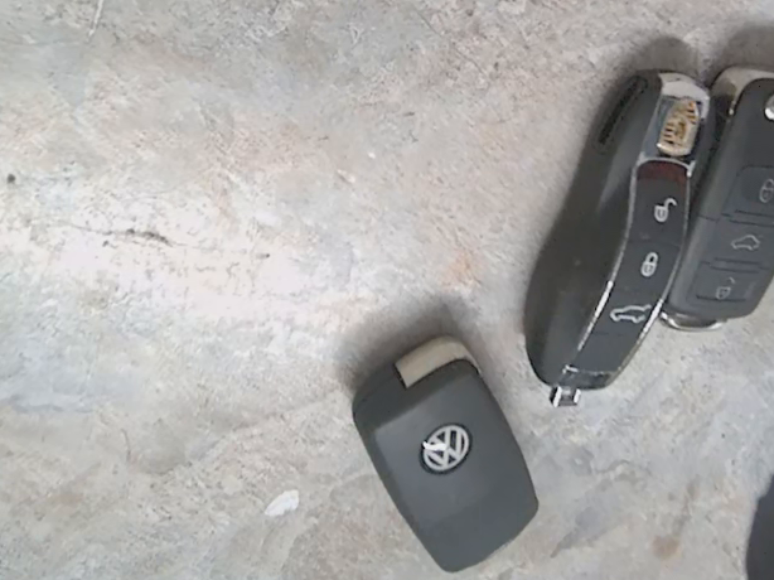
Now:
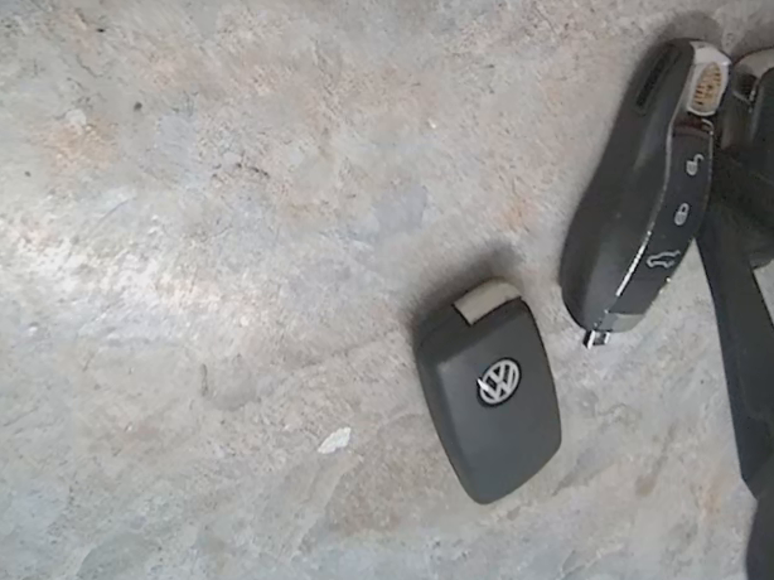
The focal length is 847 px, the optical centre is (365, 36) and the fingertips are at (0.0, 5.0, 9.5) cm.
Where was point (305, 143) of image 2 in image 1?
[203, 204]
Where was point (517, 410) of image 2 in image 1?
[470, 477]
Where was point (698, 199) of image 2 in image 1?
[670, 248]
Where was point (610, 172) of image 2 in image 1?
[572, 216]
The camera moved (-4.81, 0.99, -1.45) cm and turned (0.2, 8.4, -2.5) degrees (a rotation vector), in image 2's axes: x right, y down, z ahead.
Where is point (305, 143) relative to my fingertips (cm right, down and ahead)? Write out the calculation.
Same point in image 1: (203, 204)
Lens distortion: small
Corrected for the turn = (203, 204) rotated by (-0.2, -8.4, 2.5) degrees = (62, 204)
Shift in x = 62 − 305 = -243 px
Pixels from centre = 62 − 365 = -303 px
Depth = (focal length × move right − pixels from centre × move ahead) ÷ shift = (847 × (-4.81) − (-303) × (-1.45)) ÷ (-243) = (-4074.07 − 439.35) ÷ (-243) = -4513.42 ÷ (-243) = 18.6 cm
Right of the camera ≈ -1.3 cm
Down from the camera ≈ 2.2 cm
Offset = (right, down, depth) − fingertips = (-1.3, 2.2, 18.6) − (0.0, 5.0, 9.5) = (-1.3, -2.8, 9.1) cm
Between the fingers? no
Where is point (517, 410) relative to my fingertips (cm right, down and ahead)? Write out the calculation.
Same point in image 1: (470, 477)
Lens distortion: small
Corrected for the turn = (470, 477) rotated by (-0.2, -8.4, 2.5) degrees = (326, 480)
Shift in x = 326 − 517 = -191 px
Pixels from centre = 326 − 365 = -39 px
Depth = (focal length × move right − pixels from centre × move ahead) ÷ shift = (847 × (-4.81) − (-39) × (-1.45)) ÷ (-191) = (-4074.07 − 56.55) ÷ (-191) = -4130.62 ÷ (-191) = 21.6 cm
Right of the camera ≈ 3.9 cm
Down from the camera ≈ 8.9 cm
Offset = (right, down, depth) − fingertips = (3.9, 8.9, 21.6) − (0.0, 5.0, 9.5) = (3.9, 3.9, 12.1) cm
Between the fingers? no
